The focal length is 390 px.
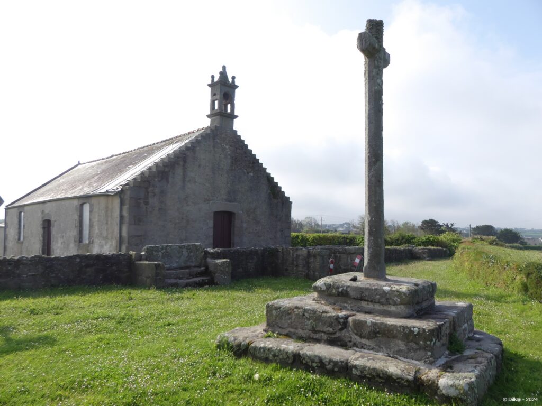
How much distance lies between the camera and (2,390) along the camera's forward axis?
12.3ft

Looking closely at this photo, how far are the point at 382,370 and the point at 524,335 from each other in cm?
347

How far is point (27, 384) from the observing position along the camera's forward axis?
153 inches

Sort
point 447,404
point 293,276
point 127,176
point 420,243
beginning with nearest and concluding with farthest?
point 447,404, point 293,276, point 127,176, point 420,243

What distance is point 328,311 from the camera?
467cm

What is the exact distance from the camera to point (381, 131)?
541 cm

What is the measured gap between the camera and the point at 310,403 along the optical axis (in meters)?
3.49

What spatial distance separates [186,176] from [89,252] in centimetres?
519

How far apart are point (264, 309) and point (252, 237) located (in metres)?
12.0

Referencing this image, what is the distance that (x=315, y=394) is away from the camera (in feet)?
11.9

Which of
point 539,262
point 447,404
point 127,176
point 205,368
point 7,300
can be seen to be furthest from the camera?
point 127,176

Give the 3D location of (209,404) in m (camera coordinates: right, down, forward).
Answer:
(-0.55, 1.83, 3.52)

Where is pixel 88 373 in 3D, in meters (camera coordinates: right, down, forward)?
(-1.94, 1.81, 4.11)

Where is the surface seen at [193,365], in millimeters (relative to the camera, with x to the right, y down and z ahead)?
(-868, 1823, 4352)

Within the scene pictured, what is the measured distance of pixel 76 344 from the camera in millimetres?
5125

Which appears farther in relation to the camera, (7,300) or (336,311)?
(7,300)

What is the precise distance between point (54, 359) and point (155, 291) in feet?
15.4

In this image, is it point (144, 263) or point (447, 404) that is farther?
point (144, 263)

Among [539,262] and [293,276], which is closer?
[539,262]

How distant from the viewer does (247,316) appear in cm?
675

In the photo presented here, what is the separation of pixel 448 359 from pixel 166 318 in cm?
447

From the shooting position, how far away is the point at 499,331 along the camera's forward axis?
5.98m

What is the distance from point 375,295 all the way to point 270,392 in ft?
5.62
